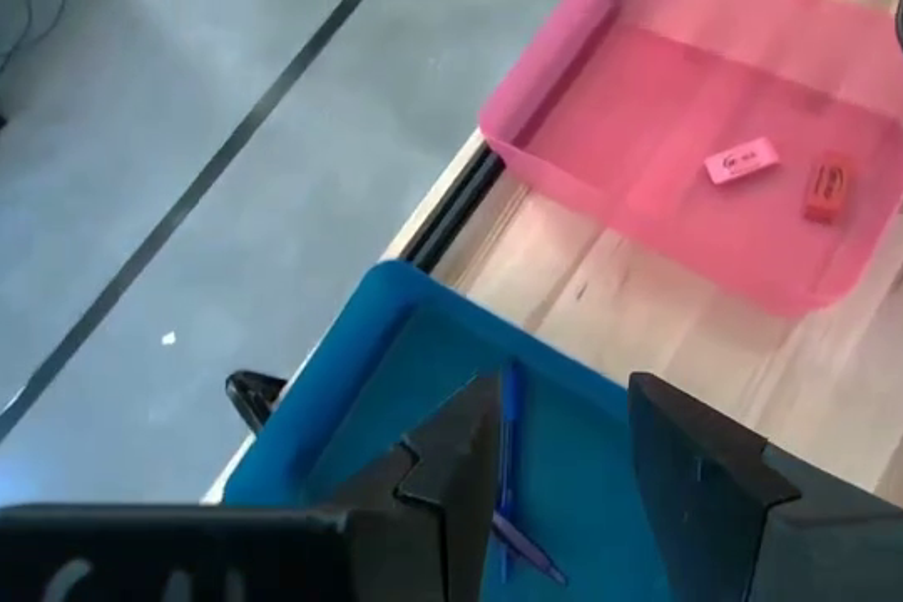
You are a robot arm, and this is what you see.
Question: To drop the red eraser @ (833,173) out of the shot soonest, which way should the camera pan, right or left?
Answer: Left

Question: To push the red eraser @ (833,173) off the farther of the photo's left and right edges, which side of it do I poke, right or left?
Answer: Right

